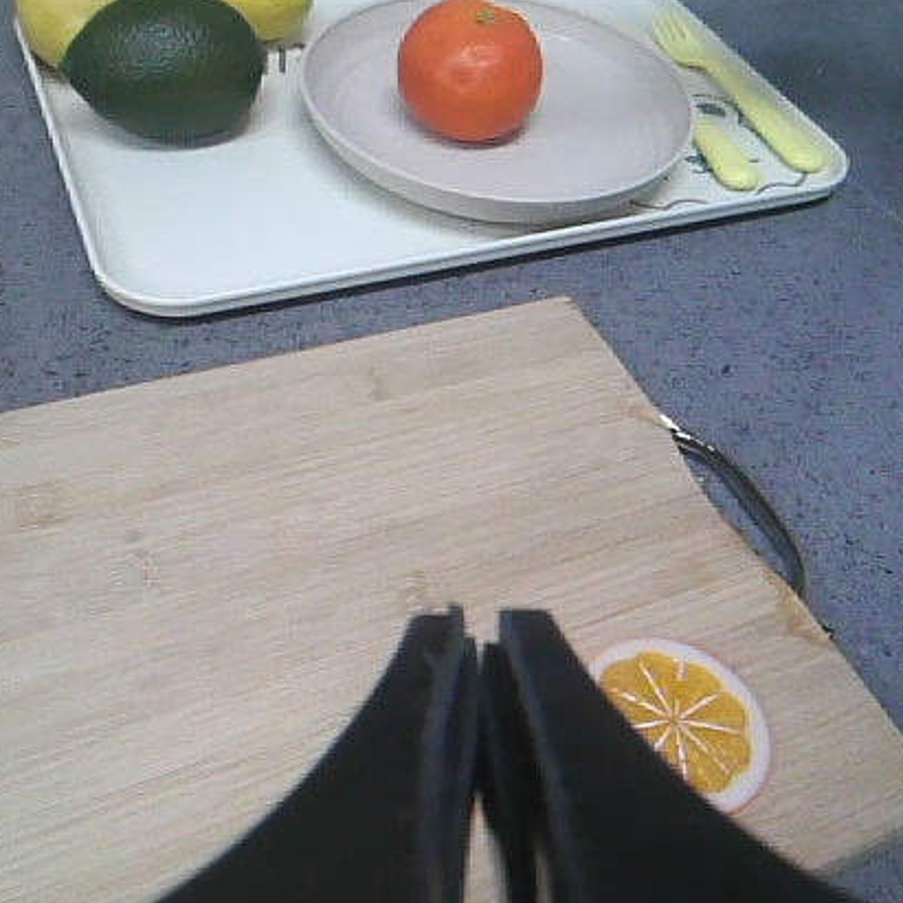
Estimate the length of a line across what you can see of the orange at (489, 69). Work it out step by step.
Actual span ~ 6.8 cm
Edges: (398, 69), (541, 69)
Span in the image = 541 - 398 = 143 px
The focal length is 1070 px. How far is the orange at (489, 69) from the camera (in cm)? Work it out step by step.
Distance from the camera = focal length * actual span / span in the image = 1070 * 6.8 / 143 = 50.9 cm
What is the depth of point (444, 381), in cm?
40.9
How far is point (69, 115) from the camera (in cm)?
51.7
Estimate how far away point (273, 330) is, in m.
0.439
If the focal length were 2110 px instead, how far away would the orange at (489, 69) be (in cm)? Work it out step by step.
Distance from the camera = focal length * actual span / span in the image = 2110 * 6.8 / 143 = 100.3 cm
